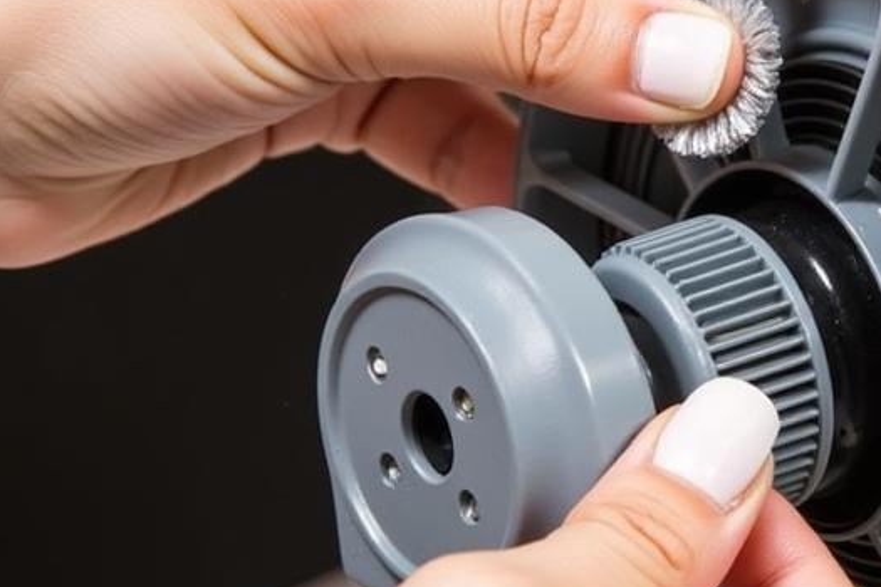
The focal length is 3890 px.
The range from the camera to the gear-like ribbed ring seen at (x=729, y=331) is 22.8 inches.
